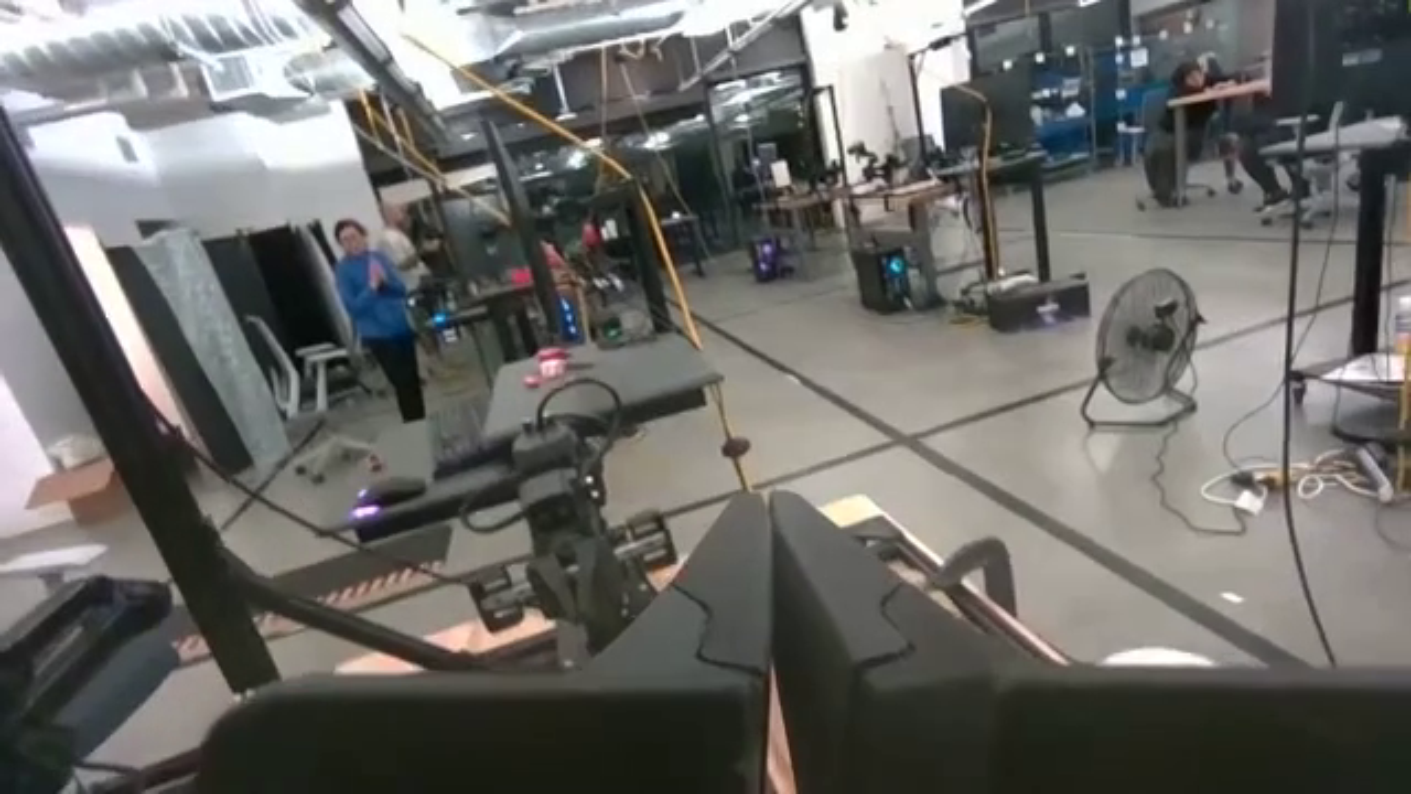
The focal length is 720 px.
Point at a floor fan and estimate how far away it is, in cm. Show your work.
Location: (1154, 318)
Edge pixels: (1097, 345), (1191, 353)
Span in the image = √((1191 - 1097)² + (353 - 345)²) = 94 px
True span ≈ 39.5 cm
Distance = focal length × true span / span in the image = 720 × 39.5 / 94 = 302.6 cm
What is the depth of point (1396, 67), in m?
2.142
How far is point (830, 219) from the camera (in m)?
6.421
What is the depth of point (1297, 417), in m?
2.657
